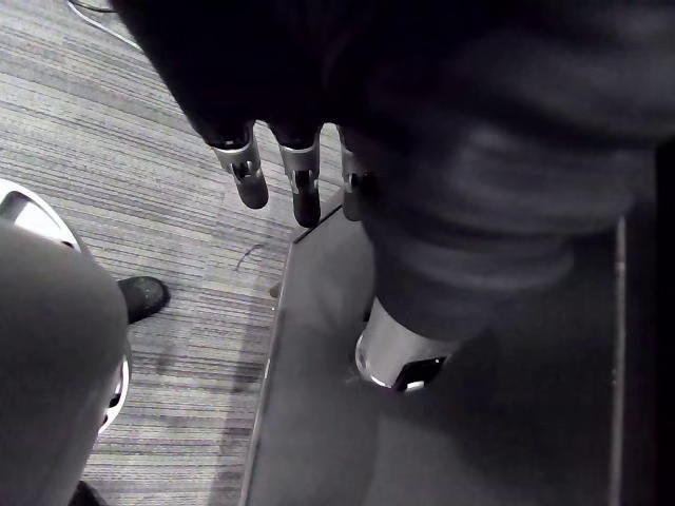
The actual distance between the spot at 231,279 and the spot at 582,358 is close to 575 millimetres.
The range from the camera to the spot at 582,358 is 100 millimetres.
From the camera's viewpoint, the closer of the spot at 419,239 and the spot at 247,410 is the spot at 419,239.
